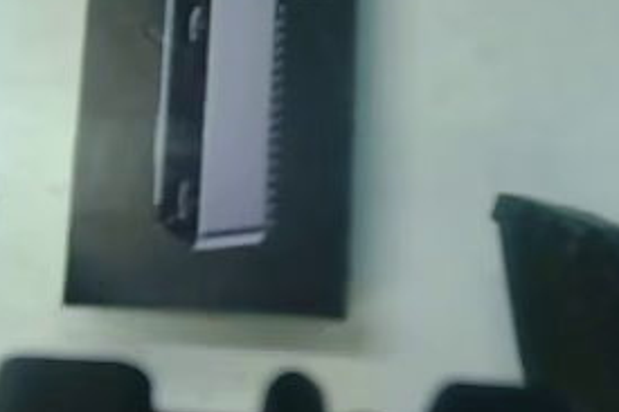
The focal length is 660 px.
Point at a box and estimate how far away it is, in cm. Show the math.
Location: (217, 93)
Opposite edges: (85, 33), (353, 47)
Size in the image = √((353 − 85)² + (47 − 33)²) = 268 px
Actual size ≈ 5.2 cm
Depth = focal length × actual size ÷ size in the image = 660 × 5.2 ÷ 268 = 12.8 cm
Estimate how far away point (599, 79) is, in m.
0.153
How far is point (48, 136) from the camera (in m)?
0.153
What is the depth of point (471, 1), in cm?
15.6
